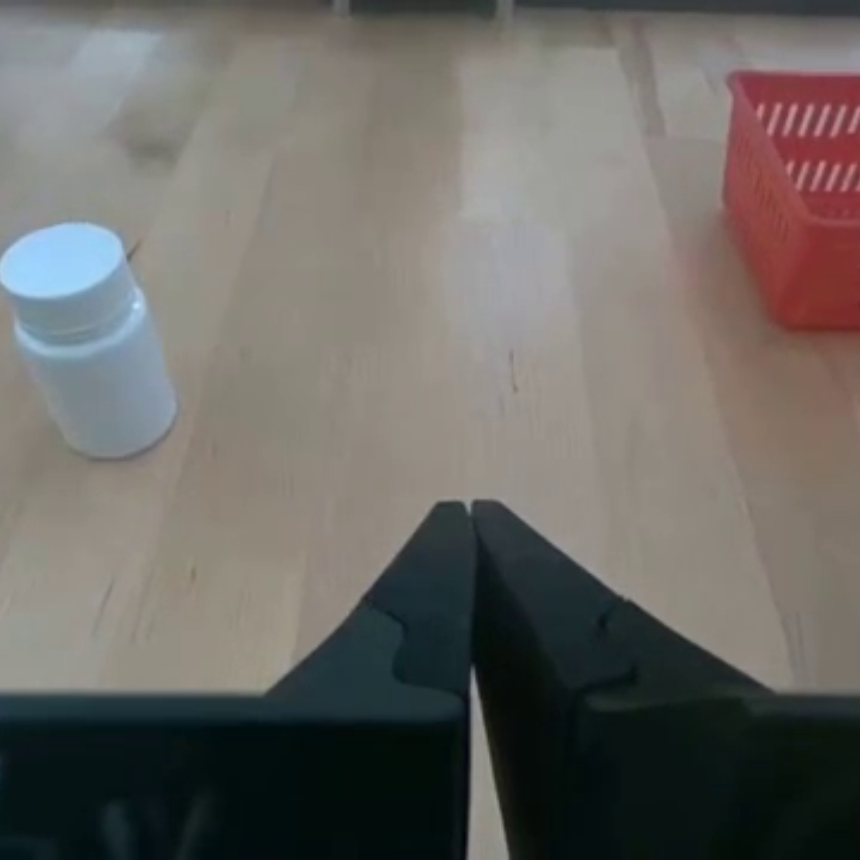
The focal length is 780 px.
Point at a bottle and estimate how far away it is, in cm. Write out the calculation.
Location: (87, 335)
Opposite edges: (49, 227), (126, 455)
Apparent size = √((126 - 49)² + (455 - 227)²) = 241 px
Physical size ≈ 7.7 cm
Distance from the camera = focal length · physical size / apparent size = 780 · 7.7 / 241 = 24.9 cm
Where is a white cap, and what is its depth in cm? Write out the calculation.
Location: (65, 275)
Opposite edges: (9, 298), (125, 259)
Apparent size = √((125 - 9)² + (298 - 259)²) = 122 px
Physical size ≈ 3.4 cm
Distance from the camera = focal length · physical size / apparent size = 780 · 3.4 / 122 = 21.7 cm
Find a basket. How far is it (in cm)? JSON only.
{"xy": [834, 132], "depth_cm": 34.7}
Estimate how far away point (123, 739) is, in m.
0.035
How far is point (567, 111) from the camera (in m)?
0.429
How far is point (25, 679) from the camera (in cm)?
21.6
